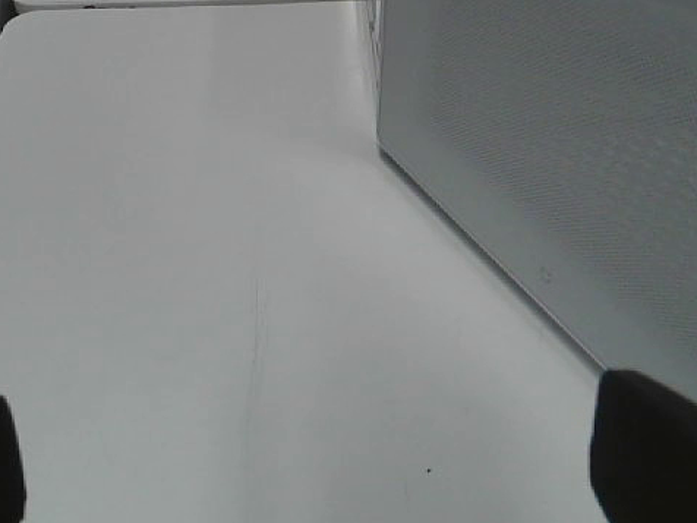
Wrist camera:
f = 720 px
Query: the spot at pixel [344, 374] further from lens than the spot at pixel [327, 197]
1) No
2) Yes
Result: 1) No
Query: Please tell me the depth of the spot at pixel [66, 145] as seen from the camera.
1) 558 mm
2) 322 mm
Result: 1) 558 mm
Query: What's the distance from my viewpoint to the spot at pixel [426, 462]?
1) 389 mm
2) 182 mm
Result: 1) 389 mm
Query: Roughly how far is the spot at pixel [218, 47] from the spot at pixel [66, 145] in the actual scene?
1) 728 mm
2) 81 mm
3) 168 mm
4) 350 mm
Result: 3) 168 mm
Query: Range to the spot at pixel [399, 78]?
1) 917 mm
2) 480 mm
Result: 2) 480 mm
